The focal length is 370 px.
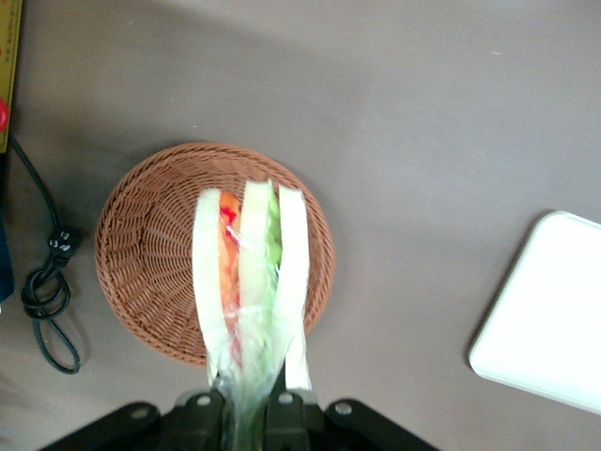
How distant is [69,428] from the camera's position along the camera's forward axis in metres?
0.557

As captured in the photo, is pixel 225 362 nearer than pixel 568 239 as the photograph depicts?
Yes

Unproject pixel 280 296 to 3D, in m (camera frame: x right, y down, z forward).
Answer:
(-0.010, 0.029, 0.162)

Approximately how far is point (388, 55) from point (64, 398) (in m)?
0.665

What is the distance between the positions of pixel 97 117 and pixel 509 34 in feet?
1.703

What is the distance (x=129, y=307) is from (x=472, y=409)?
0.528m

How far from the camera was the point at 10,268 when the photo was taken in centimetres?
45.9

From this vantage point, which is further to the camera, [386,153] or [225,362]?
[386,153]

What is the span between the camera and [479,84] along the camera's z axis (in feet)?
1.494

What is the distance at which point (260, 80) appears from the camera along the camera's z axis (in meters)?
0.448

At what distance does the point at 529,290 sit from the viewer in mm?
518

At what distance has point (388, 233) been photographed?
1.632 ft

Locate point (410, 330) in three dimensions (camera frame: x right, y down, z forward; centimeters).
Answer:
(15.7, 14.6, 53.2)

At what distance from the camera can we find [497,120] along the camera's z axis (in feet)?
1.531

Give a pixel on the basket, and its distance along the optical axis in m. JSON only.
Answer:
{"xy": [150, 273], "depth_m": 0.480}

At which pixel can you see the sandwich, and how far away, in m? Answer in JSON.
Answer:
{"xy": [252, 283], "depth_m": 0.161}

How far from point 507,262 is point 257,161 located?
373 mm

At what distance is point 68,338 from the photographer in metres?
0.519

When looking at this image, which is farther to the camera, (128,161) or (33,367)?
(33,367)
